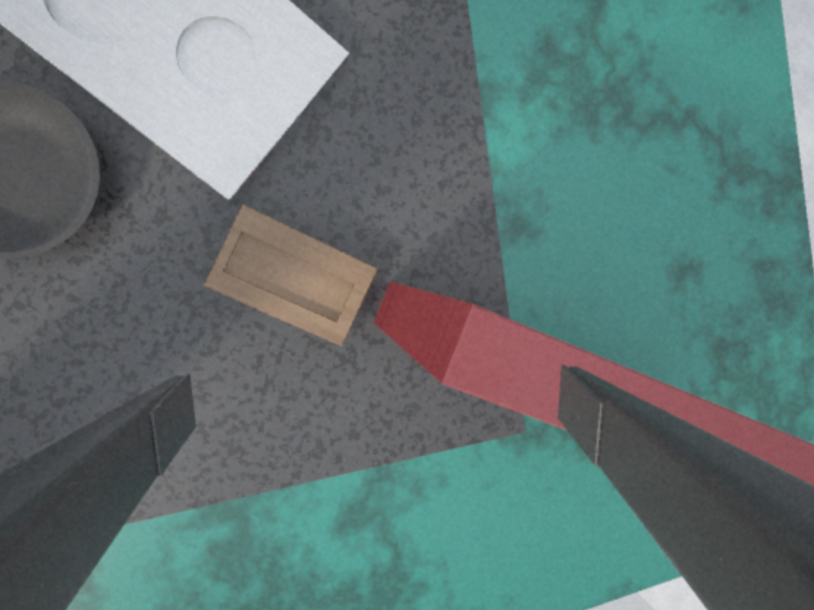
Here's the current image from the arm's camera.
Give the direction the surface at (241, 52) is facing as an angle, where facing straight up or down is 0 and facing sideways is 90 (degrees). about 0 degrees
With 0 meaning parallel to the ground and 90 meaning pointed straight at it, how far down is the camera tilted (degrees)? about 75 degrees
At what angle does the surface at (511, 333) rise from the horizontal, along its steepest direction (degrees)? about 0 degrees
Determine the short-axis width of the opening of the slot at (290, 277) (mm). about 22 mm
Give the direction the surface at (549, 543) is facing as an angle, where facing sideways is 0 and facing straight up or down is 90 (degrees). about 90 degrees
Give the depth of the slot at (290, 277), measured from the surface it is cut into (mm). about 4 mm
